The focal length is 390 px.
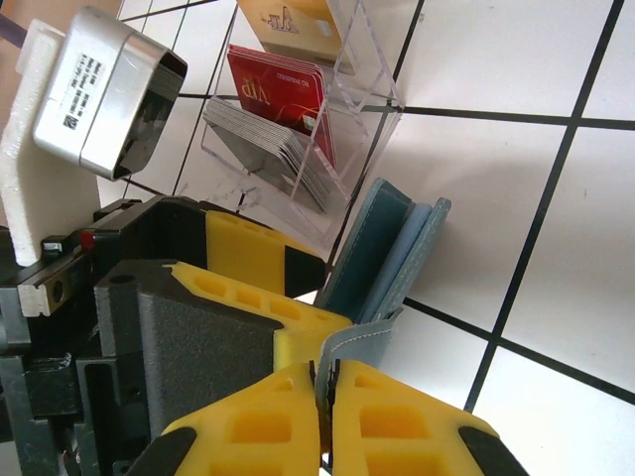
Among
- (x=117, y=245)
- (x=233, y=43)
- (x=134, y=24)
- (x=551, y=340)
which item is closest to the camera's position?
(x=117, y=245)

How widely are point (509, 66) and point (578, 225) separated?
8.5cm

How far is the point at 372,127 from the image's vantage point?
0.234m

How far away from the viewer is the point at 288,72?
0.664ft

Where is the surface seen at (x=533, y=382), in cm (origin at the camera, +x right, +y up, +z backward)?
(8.8, -5.7, -15.9)

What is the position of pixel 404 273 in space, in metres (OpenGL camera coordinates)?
(0.028, -0.010, -0.127)

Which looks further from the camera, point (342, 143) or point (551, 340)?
point (342, 143)

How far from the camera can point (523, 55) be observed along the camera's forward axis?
186 millimetres

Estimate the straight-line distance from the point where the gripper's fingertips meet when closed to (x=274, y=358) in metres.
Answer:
0.019

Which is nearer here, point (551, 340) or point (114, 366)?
point (114, 366)

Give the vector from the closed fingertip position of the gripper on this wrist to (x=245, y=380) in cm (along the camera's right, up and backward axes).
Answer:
(-2.2, -0.3, -1.3)

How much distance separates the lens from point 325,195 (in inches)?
9.41

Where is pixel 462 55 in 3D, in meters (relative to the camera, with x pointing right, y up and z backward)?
(0.077, 0.099, -0.206)

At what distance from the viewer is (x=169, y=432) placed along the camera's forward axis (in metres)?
0.063

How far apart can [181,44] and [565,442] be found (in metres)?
0.458

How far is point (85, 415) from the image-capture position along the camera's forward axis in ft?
0.355

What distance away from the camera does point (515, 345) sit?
0.165 meters

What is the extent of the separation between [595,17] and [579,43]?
0.011 m

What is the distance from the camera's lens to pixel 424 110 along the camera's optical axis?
0.704 feet

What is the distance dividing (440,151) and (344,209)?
6.4 cm

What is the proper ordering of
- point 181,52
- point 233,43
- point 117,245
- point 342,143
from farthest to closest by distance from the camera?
point 181,52 → point 233,43 → point 342,143 → point 117,245

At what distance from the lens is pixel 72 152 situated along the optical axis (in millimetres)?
111

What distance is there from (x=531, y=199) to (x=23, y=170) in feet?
0.621

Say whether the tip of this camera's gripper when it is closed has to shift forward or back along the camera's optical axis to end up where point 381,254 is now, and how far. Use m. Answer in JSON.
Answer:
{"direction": "forward", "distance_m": 0.050}

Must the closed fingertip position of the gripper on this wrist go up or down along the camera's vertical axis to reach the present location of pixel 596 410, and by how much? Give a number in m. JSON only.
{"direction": "down", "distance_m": 0.028}

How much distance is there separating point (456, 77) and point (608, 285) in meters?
0.124

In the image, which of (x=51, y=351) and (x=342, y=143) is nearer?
(x=51, y=351)
